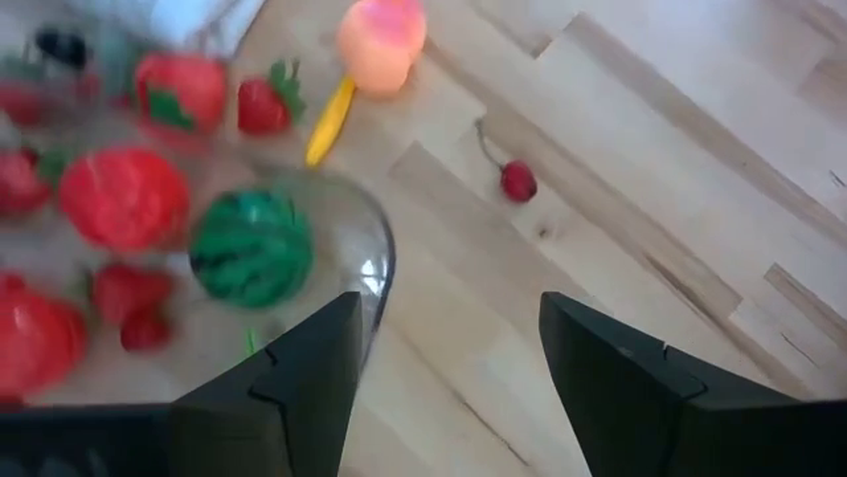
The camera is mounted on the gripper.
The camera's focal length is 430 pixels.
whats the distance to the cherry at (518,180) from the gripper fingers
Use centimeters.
That's about 14.9 centimetres.
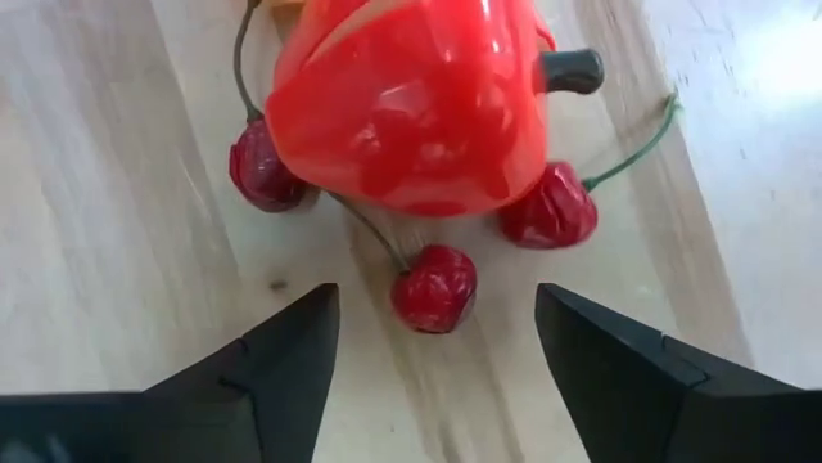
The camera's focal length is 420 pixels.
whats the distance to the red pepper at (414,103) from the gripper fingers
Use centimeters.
That's about 5.7 centimetres.
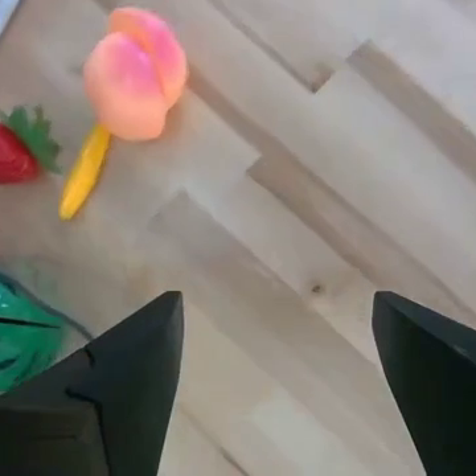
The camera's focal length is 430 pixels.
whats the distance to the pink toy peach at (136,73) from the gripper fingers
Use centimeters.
That's about 14.5 centimetres.
